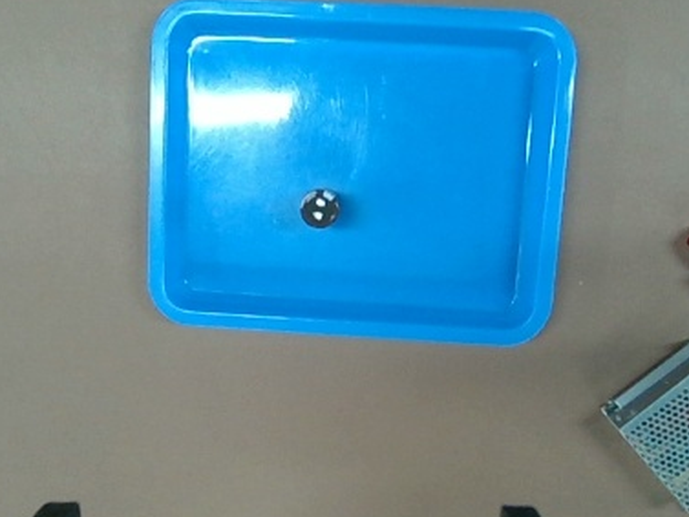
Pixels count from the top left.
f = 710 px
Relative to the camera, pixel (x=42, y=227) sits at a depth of 24.0 inches.
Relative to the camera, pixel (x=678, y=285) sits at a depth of 23.7 inches.
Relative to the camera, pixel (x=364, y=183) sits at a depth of 23.6 inches.
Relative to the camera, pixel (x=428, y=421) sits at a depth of 24.6 inches.
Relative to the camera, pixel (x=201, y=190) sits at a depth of 23.7 inches.
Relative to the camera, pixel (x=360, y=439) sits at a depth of 24.7 inches.
